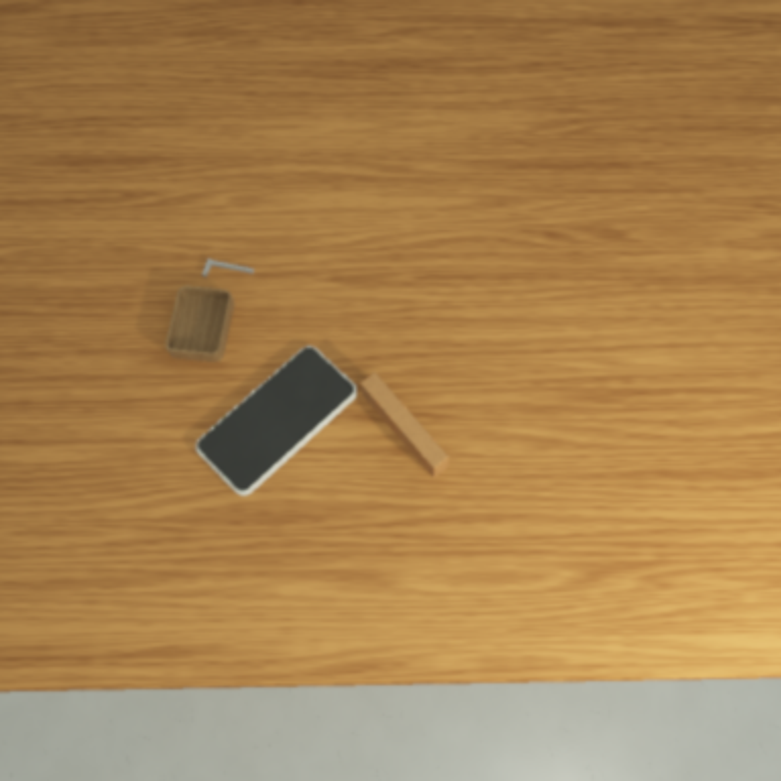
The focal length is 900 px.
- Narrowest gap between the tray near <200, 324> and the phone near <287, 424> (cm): 4.9
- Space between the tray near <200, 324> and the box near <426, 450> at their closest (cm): 14.0
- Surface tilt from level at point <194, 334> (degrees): 0
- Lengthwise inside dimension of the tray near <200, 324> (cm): 6.6
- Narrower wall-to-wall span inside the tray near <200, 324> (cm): 4.8
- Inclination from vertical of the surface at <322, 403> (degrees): 89
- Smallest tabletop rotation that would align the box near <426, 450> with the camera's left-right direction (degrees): 51
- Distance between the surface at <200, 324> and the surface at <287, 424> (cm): 14.0
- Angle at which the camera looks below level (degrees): 68
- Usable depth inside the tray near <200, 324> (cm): 1.4
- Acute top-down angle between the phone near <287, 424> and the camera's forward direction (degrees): 49
